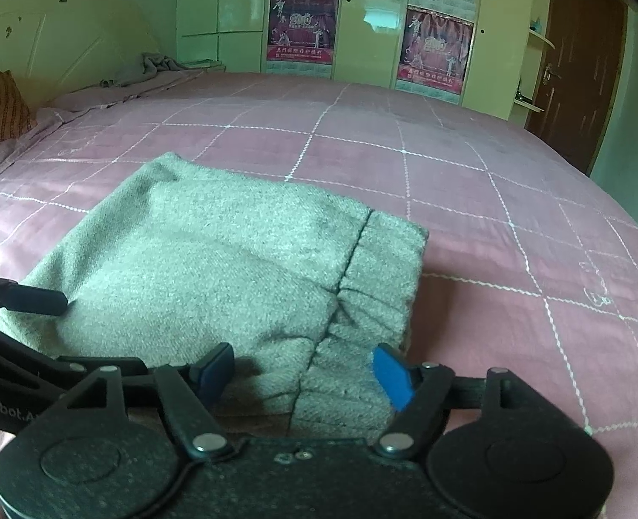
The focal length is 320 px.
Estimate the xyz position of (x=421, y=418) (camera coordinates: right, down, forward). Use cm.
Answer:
(2.4, 3.6, 6.4)

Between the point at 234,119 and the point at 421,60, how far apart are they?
5.067 ft

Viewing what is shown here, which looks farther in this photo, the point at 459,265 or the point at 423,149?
the point at 423,149

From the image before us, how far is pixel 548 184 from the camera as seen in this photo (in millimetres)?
511

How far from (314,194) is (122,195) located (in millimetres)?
174

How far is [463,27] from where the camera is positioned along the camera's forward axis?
134.1 cm

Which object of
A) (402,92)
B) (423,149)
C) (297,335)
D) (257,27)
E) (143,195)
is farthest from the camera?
(257,27)

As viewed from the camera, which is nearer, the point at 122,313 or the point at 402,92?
the point at 122,313

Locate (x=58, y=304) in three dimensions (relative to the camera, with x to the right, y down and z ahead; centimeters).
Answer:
(-17.7, 2.7, 16.3)

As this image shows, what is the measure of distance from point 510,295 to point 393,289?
16.0cm

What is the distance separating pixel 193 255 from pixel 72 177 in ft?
1.202

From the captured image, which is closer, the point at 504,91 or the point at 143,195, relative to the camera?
the point at 143,195

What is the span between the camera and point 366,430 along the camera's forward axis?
12.0cm

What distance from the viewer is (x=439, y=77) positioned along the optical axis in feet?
5.219

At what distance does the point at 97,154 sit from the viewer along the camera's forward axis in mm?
438

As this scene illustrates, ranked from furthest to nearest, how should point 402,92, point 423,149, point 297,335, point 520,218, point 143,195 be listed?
point 402,92 → point 423,149 → point 520,218 → point 143,195 → point 297,335

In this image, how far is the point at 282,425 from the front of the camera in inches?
4.75

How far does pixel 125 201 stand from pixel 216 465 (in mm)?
266

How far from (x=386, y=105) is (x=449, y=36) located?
1.168m

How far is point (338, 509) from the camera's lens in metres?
0.039

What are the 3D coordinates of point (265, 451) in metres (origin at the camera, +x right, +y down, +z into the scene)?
(-0.010, 0.037, 0.053)

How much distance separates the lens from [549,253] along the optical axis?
1.039 feet

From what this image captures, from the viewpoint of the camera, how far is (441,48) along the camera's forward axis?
1.467 meters
